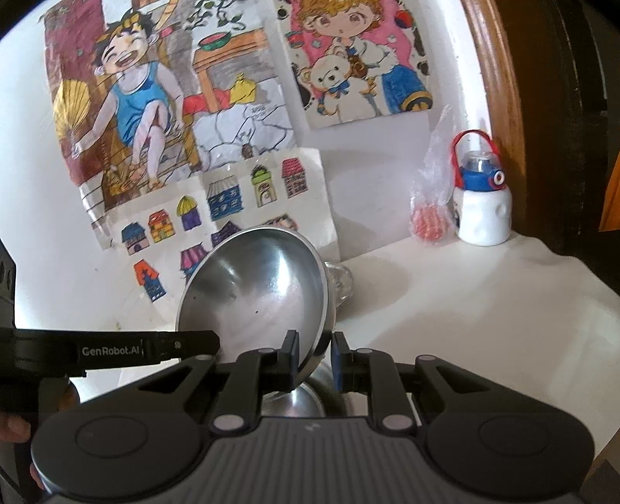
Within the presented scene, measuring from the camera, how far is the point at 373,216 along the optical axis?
0.526m

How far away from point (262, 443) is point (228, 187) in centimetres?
43.6

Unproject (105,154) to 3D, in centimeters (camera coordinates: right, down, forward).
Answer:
(-33.3, -18.2, 34.1)

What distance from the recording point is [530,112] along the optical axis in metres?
0.355

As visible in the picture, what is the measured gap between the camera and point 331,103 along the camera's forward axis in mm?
416

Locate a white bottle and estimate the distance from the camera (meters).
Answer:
(483, 201), 0.409 meters

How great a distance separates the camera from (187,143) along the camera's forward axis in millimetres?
382

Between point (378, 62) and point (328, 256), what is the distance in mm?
373

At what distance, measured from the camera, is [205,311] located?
0.655 feet

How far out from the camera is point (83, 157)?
323mm

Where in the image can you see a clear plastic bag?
(432,209)

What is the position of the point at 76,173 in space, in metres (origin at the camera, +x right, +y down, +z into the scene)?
(-0.390, -0.157, 0.329)

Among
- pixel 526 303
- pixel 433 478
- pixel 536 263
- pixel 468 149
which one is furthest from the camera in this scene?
pixel 468 149

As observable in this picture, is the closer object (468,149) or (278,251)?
(278,251)

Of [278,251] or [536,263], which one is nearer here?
[278,251]

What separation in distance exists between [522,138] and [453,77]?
192 millimetres

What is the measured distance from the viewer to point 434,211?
464 millimetres

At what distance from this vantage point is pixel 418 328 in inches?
13.64

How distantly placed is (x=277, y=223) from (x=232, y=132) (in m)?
0.172
